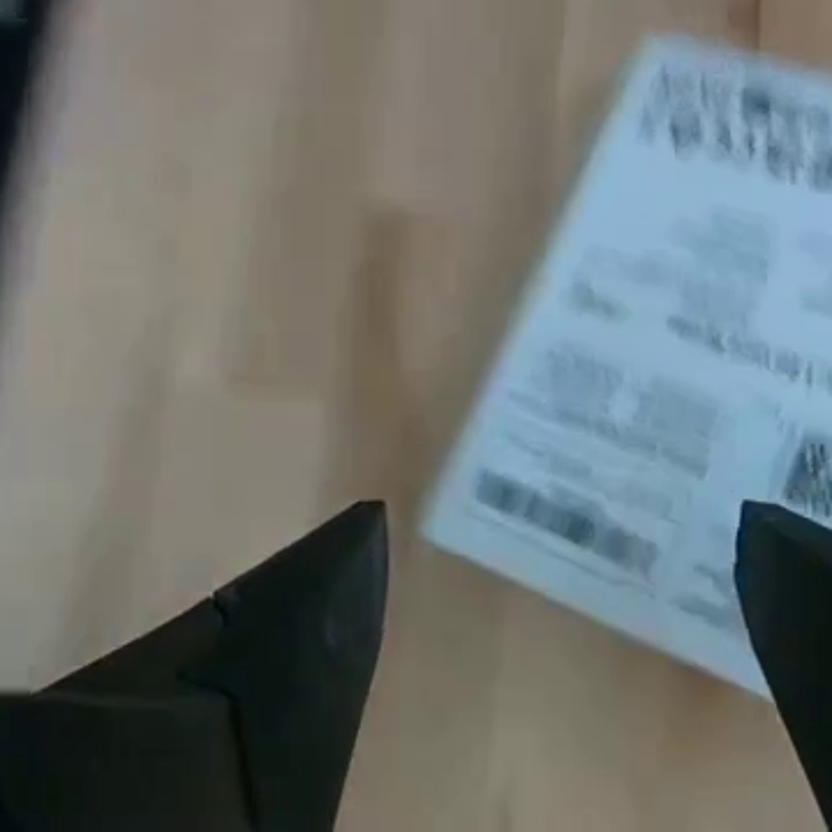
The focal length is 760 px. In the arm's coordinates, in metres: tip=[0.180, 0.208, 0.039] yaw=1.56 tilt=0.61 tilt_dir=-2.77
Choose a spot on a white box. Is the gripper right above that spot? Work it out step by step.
White box: at (752, 345)
Going straight down, the gripper lands at: (600, 548)
Error right in the image ≈ 0.029 m
Error up in the image ≈ 0.036 m
Image right, in the arm's axes = (cos(yaw), sin(yaw)) = (cos(1.56), sin(1.56)) = (0.011, 1.000)
Image up, in the arm's axes = (-sin(yaw), cos(yaw)) = (-1.000, 0.011)
Move = error right × image right + error up × image up = 0.029 × (0.011, 1.000) + 0.036 × (-1.000, 0.011) = (-0.036, 0.029) m
New position = tip + move = (0.180, 0.208) + (-0.036, 0.029) = (0.144, 0.237) m
Length of the move = √((-0.036)² + 0.029²) = 0.046 m
Lined up (within 0.02 m)? 0.046 ≥ 0.02, so no
